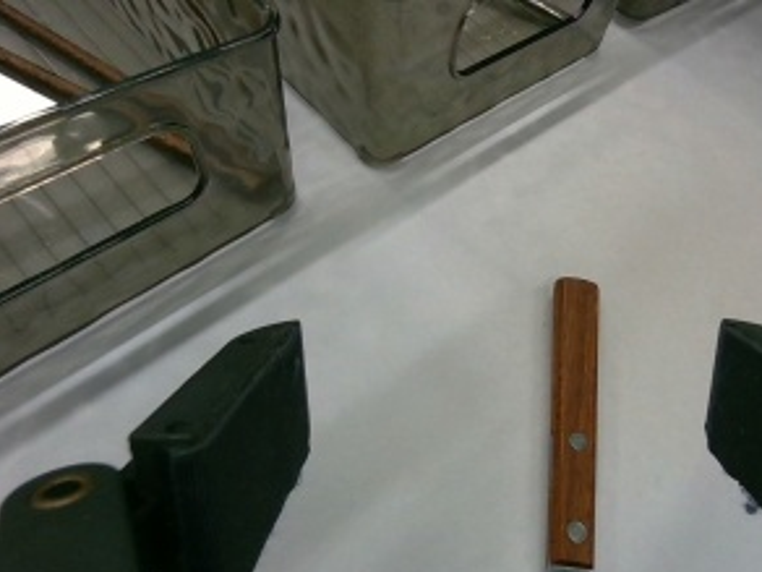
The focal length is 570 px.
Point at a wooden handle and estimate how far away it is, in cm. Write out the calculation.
Location: (572, 293)
Endpoints: (570, 565), (577, 280)
Apparent span = √((577 - 570)² + (565 - 280)²) = 285 px
Real span ≈ 9.5 cm
Depth = focal length · real span / apparent span = 570 · 9.5 / 285 = 19.0 cm
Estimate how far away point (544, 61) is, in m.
0.258
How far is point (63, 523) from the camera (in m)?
0.058
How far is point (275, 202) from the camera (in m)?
0.205
